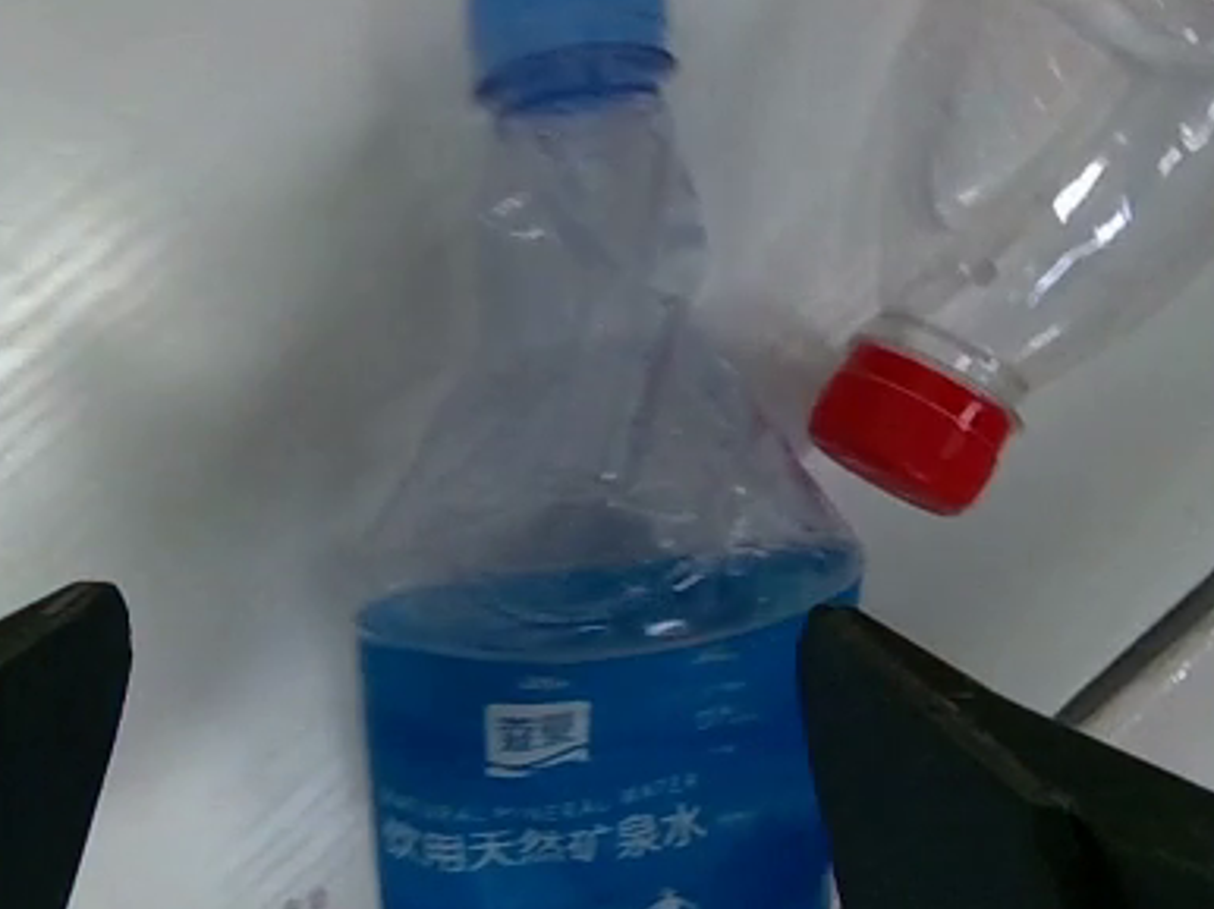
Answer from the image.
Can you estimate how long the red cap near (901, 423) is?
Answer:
3.1 centimetres
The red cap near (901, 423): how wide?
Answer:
2.1 centimetres
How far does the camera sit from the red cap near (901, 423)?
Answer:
20.5 centimetres
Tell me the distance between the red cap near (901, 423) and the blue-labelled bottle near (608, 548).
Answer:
5.6 centimetres
